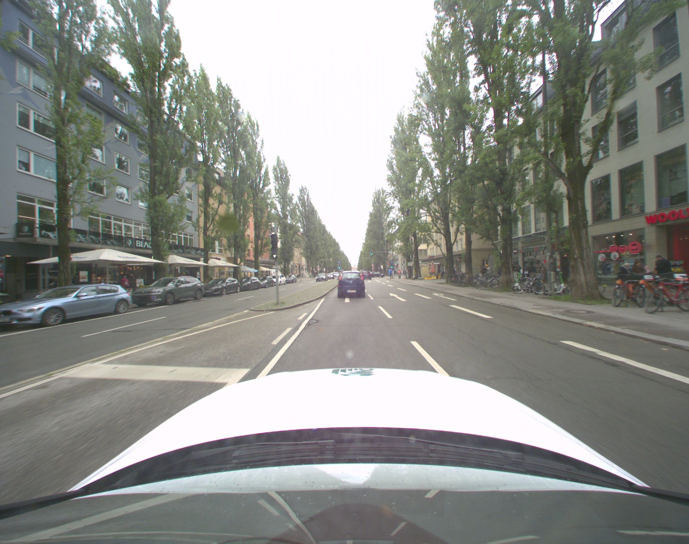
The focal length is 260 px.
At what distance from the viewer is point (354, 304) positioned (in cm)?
1241

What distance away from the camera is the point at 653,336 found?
18.7ft

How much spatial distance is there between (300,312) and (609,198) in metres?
22.6

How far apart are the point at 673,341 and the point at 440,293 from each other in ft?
39.7

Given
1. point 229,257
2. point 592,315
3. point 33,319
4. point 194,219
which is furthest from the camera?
point 229,257

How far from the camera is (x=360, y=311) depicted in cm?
1016

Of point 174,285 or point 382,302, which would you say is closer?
point 382,302

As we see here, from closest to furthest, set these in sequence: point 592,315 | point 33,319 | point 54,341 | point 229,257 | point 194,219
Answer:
point 54,341
point 592,315
point 33,319
point 194,219
point 229,257

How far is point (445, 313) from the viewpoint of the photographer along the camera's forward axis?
930 centimetres

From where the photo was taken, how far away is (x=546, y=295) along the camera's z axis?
1318 centimetres

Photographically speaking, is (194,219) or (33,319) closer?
(33,319)

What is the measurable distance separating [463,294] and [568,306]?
596 centimetres

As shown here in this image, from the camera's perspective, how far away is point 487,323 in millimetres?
7225

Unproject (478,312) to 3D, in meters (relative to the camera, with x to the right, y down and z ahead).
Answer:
(4.64, 1.50, 9.26)

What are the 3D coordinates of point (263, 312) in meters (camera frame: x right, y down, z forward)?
(-3.29, 1.60, 9.84)

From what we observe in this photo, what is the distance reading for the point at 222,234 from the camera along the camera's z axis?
95.2ft

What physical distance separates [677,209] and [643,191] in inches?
83.5

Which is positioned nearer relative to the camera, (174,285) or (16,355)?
(16,355)

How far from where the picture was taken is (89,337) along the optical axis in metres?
6.98

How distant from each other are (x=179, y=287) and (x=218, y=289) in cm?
454

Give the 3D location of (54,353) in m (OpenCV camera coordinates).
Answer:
(-6.34, 1.76, 5.54)

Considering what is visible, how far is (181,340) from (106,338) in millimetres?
2798

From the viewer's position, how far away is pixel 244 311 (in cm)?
1033
